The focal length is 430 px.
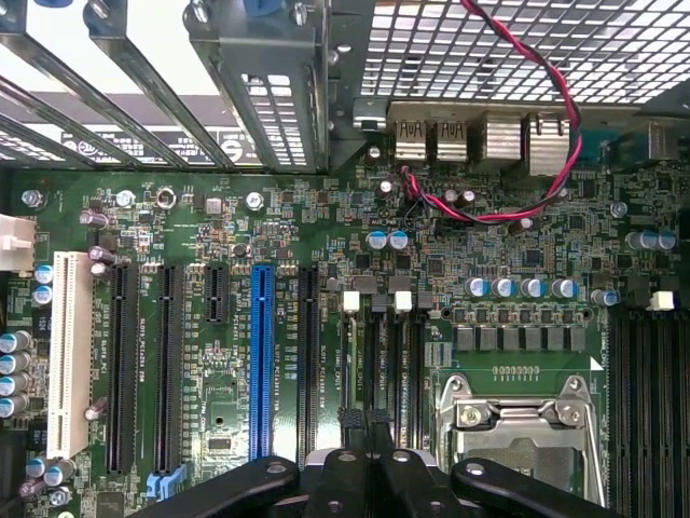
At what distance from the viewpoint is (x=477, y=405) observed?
191 mm

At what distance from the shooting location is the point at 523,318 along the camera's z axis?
0.640ft

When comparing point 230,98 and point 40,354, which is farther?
point 40,354

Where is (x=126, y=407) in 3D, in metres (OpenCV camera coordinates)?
(-0.096, 0.063, 0.186)

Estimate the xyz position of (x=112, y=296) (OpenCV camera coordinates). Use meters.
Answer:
(-0.101, 0.014, 0.184)

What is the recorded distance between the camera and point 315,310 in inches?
7.49

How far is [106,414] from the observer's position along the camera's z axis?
7.37 inches

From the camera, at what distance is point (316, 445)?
19.0cm

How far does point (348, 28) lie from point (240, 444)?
0.170m

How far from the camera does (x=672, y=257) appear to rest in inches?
7.90

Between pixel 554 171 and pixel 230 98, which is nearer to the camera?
pixel 230 98

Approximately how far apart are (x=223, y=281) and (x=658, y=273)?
0.203 meters

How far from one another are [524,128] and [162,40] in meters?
0.140

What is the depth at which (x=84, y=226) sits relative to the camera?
0.191 m

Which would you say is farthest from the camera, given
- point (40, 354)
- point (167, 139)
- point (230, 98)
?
point (40, 354)

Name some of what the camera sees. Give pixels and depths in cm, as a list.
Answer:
- CPU socket [516, 426]: 18.8 cm

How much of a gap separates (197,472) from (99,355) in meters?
0.068

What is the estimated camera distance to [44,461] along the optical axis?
0.594ft
